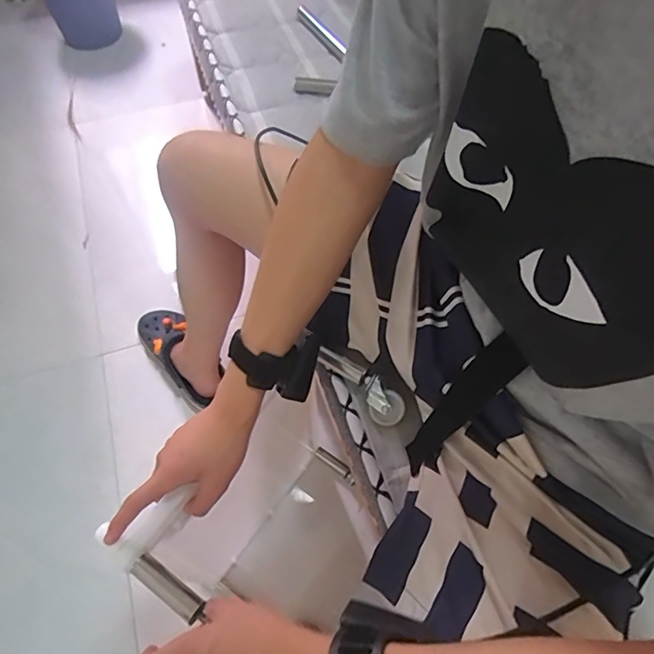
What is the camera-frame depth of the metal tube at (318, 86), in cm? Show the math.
Opposite edges: (294, 84), (334, 88)
True size across the view ≈ 6.5 cm
Apparent size = √((334 − 294)² + (88 − 84)²) = 40 px
Focal length ≈ 490 px
Depth = focal length × true size / apparent size = 490 × 6.5 / 40 = 79.6 cm
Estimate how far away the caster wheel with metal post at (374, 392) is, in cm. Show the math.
Opposite edges: (321, 346), (399, 423)
True size across the view ≈ 12.0 cm
Apparent size = √((399 − 321)² + (423 − 346)²) = 110 px
Depth = focal length × true size / apparent size = 490 × 12.0 / 110 = 53.5 cm
